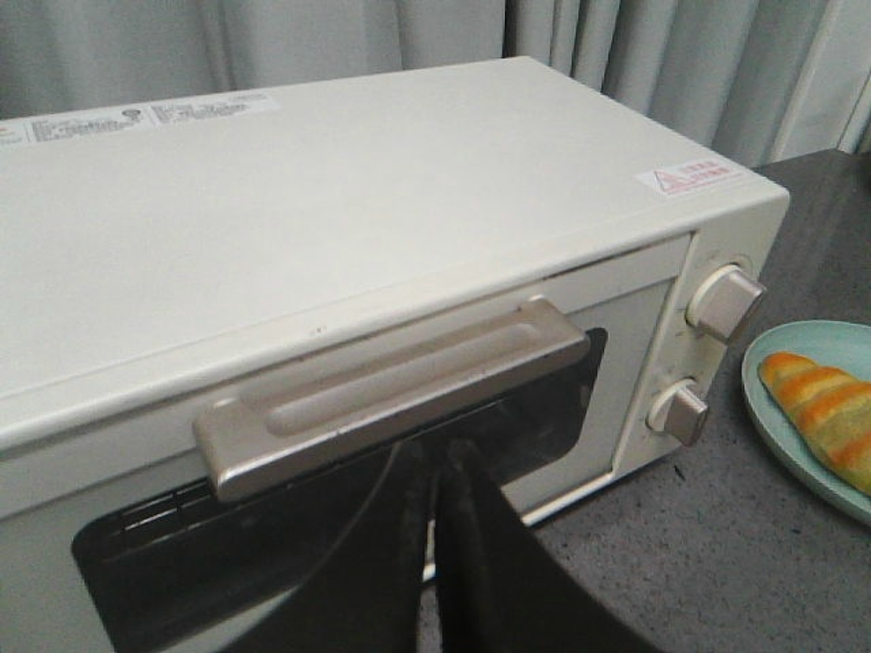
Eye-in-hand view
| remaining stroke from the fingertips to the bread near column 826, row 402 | 293 mm. |
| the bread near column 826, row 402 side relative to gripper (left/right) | Right. |
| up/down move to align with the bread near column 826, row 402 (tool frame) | Down: 147 mm. |
